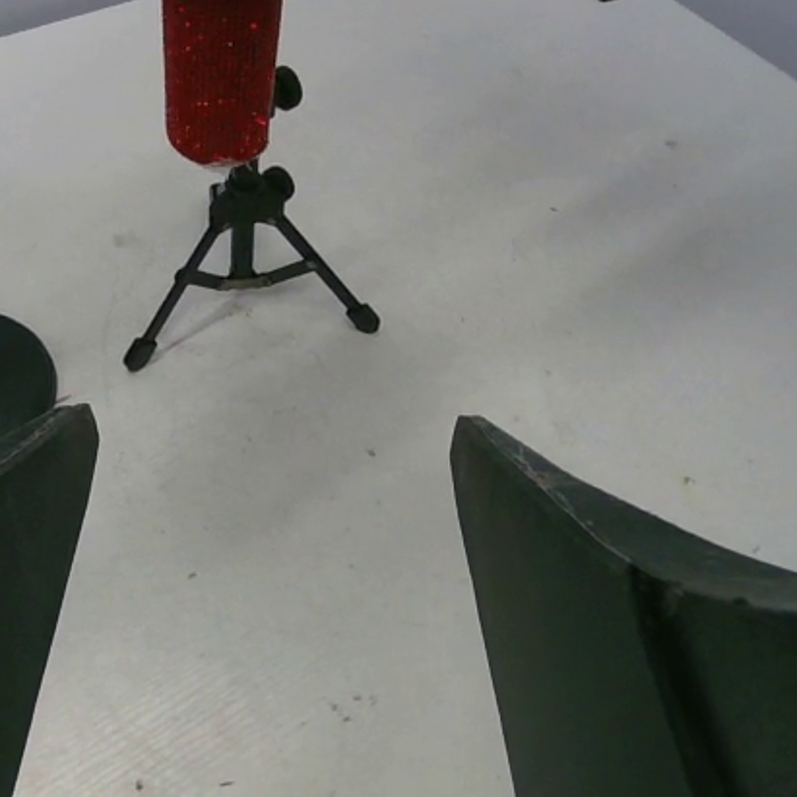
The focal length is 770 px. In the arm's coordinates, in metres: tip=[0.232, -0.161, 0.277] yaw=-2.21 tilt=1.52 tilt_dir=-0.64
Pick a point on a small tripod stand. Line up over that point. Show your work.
Small tripod stand: pixel (253, 196)
Going straight down, the gripper lands at: (235, 706)
Error right in the picture ≈ -0.009 m (measured in the arm's xy plane; from this camera angle, the point appears right of the landing spot)
Error up in the picture ≈ 0.236 m
Picture right, in the arm's axes = (cos(yaw), sin(yaw)) = (cos(-2.21), sin(-2.21)) = (-0.597, -0.803)
Picture up, in the arm's axes = (-sin(yaw), cos(yaw)) = (0.803, -0.597)
Move = error right × picture right + error up × picture up = -0.009 × (-0.597, -0.803) + 0.236 × (0.803, -0.597) = (0.195, -0.134) m
New position = tip + move = (0.232, -0.161) + (0.195, -0.134) = (0.427, -0.295) m
Distance to move = √(0.195² + (-0.134)²) = 0.237 m
Already lined up (within 0.02 m)? 0.237 ≥ 0.02, so no
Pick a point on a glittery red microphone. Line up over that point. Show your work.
Glittery red microphone: pixel (223, 35)
Going straight down, the gripper lands at: (235, 706)
Error right in the picture ≈ -0.019 m
Error up in the picture ≈ 0.140 m
Picture right, in the arm's axes = (cos(yaw), sin(yaw)) = (cos(-2.21), sin(-2.21)) = (-0.597, -0.803)
Picture up, in the arm's axes = (-sin(yaw), cos(yaw)) = (0.803, -0.597)
Move = error right × picture right + error up × picture up = -0.019 × (-0.597, -0.803) + 0.140 × (0.803, -0.597) = (0.124, -0.068) m
New position = tip + move = (0.232, -0.161) + (0.124, -0.068) = (0.356, -0.229) m
Distance to move = √(0.124² + (-0.068)²) = 0.141 m
Already lined up (within 0.02 m)? 0.141 ≥ 0.02, so no
